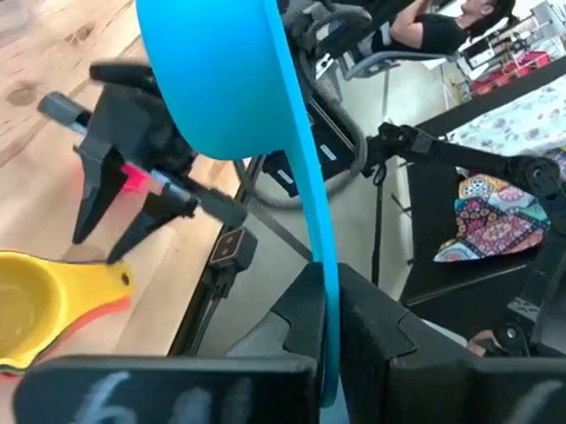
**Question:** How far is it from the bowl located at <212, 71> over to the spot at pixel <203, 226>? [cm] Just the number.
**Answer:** 39.2

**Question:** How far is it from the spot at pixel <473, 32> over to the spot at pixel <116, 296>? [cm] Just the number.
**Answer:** 271.7

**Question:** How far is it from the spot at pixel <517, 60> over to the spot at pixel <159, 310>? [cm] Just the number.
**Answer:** 549.6

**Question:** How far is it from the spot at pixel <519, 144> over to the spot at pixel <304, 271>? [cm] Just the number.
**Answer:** 324.4

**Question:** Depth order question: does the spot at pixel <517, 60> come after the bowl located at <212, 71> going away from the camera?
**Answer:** Yes.

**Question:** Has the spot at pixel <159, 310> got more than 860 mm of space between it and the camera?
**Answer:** No.

